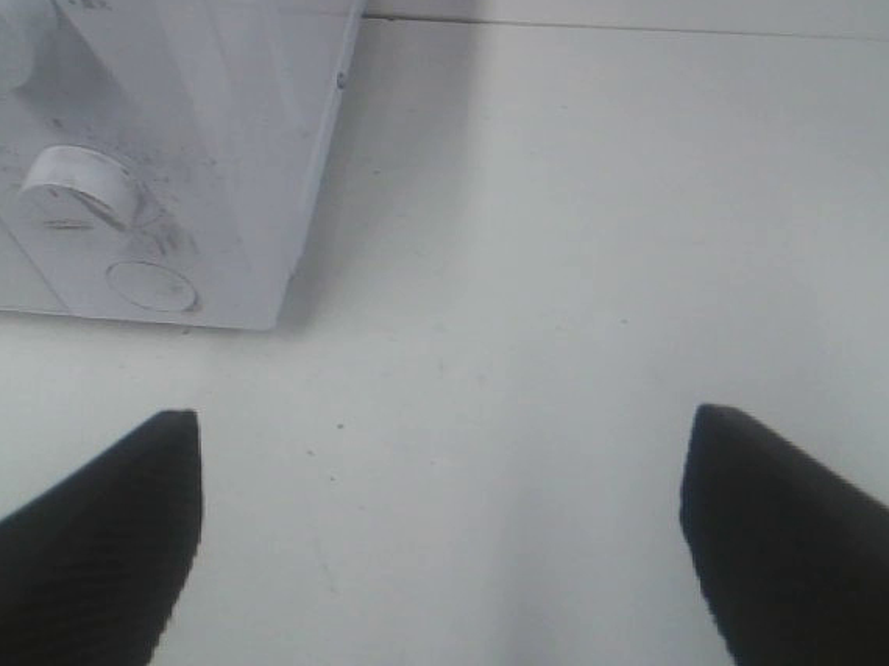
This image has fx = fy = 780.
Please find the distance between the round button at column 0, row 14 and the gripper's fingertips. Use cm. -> 16.1 cm, roughly.
